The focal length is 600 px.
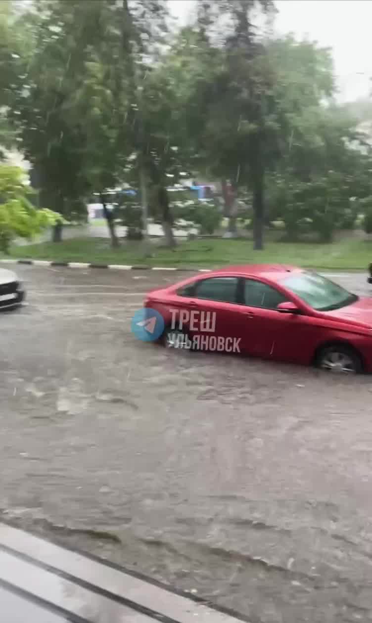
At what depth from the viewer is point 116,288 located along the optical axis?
13.3 m

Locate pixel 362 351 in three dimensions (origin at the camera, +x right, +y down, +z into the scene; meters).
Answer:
(1.89, 0.42, 6.41)

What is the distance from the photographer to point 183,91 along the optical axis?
1716 centimetres

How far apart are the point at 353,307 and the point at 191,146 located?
1217cm

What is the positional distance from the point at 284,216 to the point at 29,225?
1182 centimetres

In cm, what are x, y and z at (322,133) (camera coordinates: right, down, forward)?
(417, -545, 1841)

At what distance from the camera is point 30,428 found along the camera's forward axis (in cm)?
549

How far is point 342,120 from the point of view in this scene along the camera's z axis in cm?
1880

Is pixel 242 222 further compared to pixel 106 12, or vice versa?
pixel 242 222

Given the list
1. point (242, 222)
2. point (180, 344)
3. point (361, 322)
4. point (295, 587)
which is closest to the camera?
point (295, 587)

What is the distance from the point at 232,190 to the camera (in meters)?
18.9

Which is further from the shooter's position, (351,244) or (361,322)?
(351,244)

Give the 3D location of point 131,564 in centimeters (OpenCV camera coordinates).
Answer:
(-30, 141, 335)

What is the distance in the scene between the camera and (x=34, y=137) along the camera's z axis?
19859 millimetres

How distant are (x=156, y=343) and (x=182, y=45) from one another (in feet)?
37.0

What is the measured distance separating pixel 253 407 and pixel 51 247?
51.3ft

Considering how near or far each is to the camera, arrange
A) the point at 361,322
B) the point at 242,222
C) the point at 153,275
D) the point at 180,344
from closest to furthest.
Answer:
1. the point at 361,322
2. the point at 180,344
3. the point at 153,275
4. the point at 242,222

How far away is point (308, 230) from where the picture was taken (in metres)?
17.4

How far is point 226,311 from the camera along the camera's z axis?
7.24 m

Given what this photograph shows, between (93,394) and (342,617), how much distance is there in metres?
4.02

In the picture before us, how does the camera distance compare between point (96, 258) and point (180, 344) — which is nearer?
point (180, 344)

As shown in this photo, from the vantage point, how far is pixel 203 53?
55.1ft

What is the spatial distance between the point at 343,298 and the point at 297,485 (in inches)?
138
